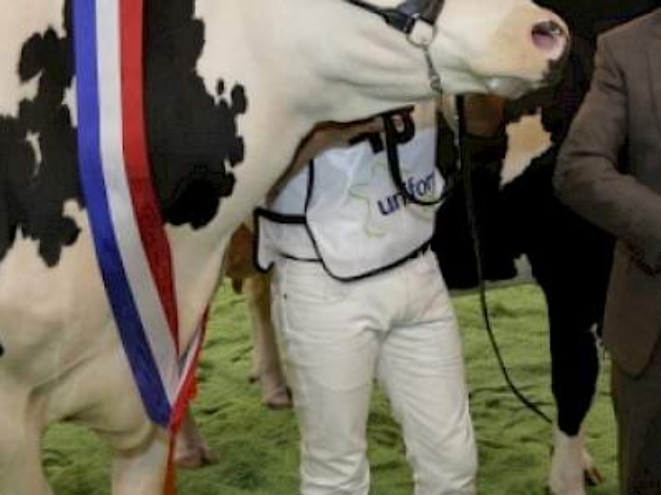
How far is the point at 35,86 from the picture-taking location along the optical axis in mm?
2088

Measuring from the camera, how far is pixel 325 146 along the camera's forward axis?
7.15 feet

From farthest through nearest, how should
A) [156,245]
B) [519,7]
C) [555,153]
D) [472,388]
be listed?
[472,388] > [555,153] > [156,245] > [519,7]

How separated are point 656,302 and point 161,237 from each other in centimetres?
101

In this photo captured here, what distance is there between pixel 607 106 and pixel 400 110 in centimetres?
47

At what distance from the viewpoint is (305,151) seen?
2158 mm

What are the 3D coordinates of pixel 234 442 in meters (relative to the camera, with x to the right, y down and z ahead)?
(-0.31, 0.66, 3.86)

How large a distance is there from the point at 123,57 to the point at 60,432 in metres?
2.29

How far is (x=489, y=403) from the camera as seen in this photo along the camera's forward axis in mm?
4063

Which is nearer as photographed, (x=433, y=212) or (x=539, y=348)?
(x=433, y=212)

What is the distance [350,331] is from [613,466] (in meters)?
1.63

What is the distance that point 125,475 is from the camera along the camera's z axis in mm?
2540

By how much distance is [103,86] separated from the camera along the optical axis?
2.00 m

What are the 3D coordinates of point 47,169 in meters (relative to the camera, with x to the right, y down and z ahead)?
(-0.50, -0.14, 2.06)

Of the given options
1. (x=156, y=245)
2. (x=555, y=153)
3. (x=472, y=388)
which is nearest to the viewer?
(x=156, y=245)

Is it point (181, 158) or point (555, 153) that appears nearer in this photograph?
point (181, 158)

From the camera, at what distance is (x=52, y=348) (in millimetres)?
2125

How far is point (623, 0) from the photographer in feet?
11.7

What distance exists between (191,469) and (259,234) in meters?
1.48

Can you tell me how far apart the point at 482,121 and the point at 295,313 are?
22.0 inches

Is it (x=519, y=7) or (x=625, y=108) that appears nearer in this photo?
(x=519, y=7)

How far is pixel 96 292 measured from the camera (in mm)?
2092

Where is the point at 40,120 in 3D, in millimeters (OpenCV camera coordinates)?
(-513, -230, 2070)
